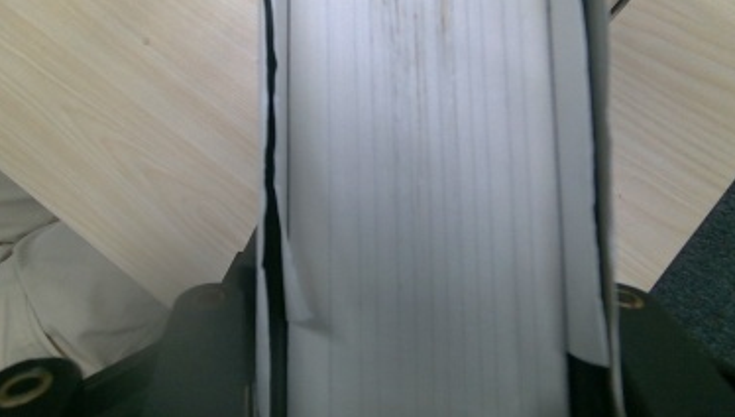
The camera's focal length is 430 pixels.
Question: How far does the camera sit from the spot at x=439, y=85?
Answer: Estimated at 67 mm.

Question: Estimate the distance that separates the spot at x=543, y=54 and the spot at x=18, y=219.
Answer: I'd say 551 mm.

Question: distance from camera to the spot at x=686, y=81?
Answer: Its depth is about 292 mm.

Question: What's the 3D distance the spot at x=140, y=128 to the spot at x=335, y=303?
Answer: Roughly 309 mm.

Question: What's the distance from my viewpoint to the spot at x=18, y=219?
Answer: The depth is 441 mm.

Question: What's the spatial distance between the spot at x=686, y=81 and the spot at x=164, y=152?
Answer: 371 mm or so.

Question: the spot at x=164, y=152 further from lens than the spot at x=335, y=303
Answer: yep

Question: Which is further into the scene, the spot at x=140, y=128 or the spot at x=543, y=54?
Answer: Probably the spot at x=140, y=128.

